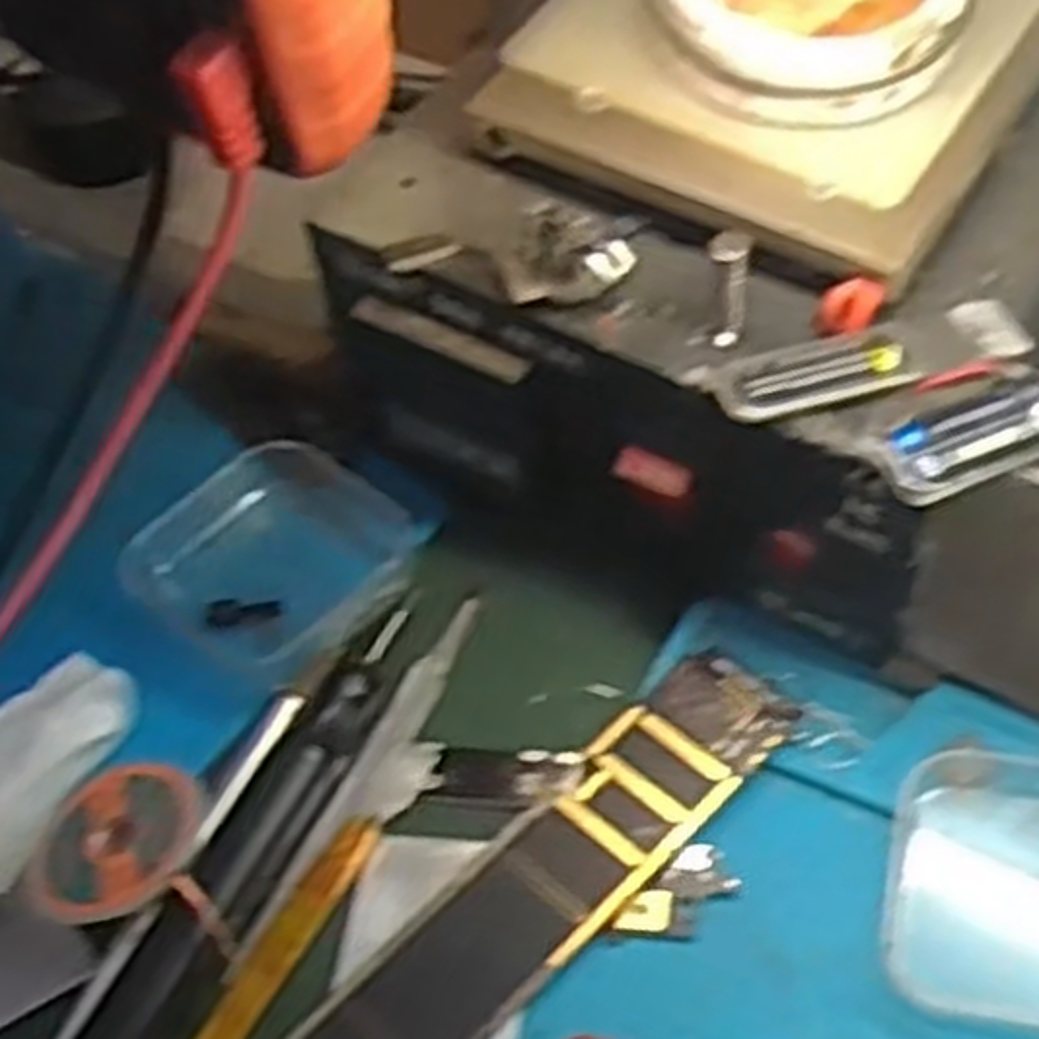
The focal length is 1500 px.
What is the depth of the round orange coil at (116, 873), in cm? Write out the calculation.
Edge pixels: (24, 896), (209, 896)
Physical size ≈ 4.3 cm
Size in pixels = 209 − 24 = 185 px
Distance from the camera = focal length × physical size / size in pixels = 1500 × 4.3 / 185 = 34.9 cm
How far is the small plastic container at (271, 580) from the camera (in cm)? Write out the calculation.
Edge pixels: (192, 644), (361, 476)
Physical size ≈ 6.4 cm
Size in pixels = √((361 − 192)² + (644 − 476)²) = 238 px
Distance from the camera = focal length × physical size / size in pixels = 1500 × 6.4 / 238 = 40.3 cm
